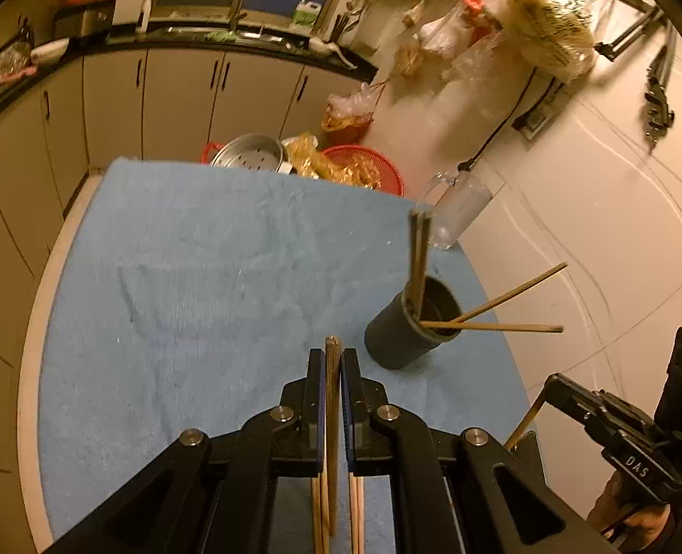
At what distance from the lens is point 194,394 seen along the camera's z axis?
235 millimetres

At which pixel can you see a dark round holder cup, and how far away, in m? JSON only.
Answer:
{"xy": [409, 331], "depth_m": 0.285}

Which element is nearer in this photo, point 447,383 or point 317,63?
point 447,383

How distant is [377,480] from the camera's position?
0.25 meters

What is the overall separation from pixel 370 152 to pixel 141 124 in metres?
1.13

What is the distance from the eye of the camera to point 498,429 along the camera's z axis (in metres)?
0.35

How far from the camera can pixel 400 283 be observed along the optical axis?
44.5 cm

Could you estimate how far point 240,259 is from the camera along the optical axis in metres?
0.35

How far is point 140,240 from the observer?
11.81 inches

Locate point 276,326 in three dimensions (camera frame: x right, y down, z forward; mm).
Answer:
(-73, 56, 317)

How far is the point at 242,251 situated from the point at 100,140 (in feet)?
4.73

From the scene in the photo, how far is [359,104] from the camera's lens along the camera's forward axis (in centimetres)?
105.4

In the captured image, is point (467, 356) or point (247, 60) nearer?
point (467, 356)

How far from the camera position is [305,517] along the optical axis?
0.20 meters

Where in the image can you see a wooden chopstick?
(332, 429)

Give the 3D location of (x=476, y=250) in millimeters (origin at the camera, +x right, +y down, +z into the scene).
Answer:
(356, -70, 693)

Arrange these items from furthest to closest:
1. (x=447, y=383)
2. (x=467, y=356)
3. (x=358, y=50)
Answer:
(x=358, y=50)
(x=467, y=356)
(x=447, y=383)

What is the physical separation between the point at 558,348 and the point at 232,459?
640 millimetres

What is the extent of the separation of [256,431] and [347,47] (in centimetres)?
196.5

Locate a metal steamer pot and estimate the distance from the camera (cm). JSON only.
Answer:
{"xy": [251, 153], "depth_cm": 78.7}
